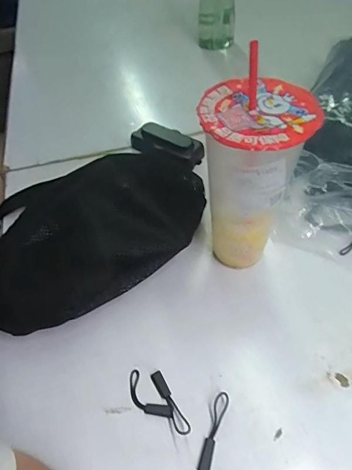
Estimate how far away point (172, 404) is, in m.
0.30
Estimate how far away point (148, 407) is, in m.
0.31
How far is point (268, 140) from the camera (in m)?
0.29
